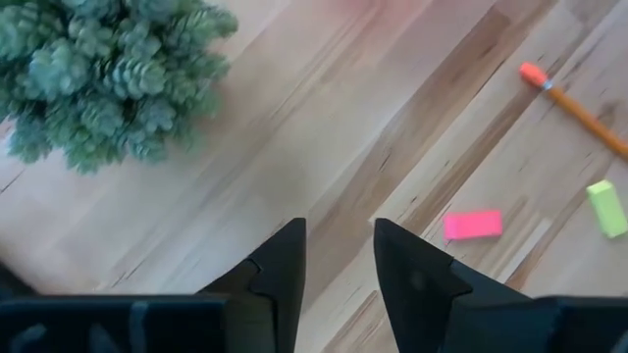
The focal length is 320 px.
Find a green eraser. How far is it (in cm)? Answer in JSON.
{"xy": [602, 194], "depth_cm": 29.2}
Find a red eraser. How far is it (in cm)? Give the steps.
Position in the image: (469, 225)
Endpoints: (445, 227), (501, 222)
Span in the image = sqrt((501 - 445)^2 + (227 - 222)^2) = 56 px
True span ≈ 5.3 cm
Distance = focal length * true span / span in the image = 320 * 5.3 / 56 = 30.3 cm
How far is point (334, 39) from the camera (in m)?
0.282
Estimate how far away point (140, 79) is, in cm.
15.1
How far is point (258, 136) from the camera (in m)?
0.274
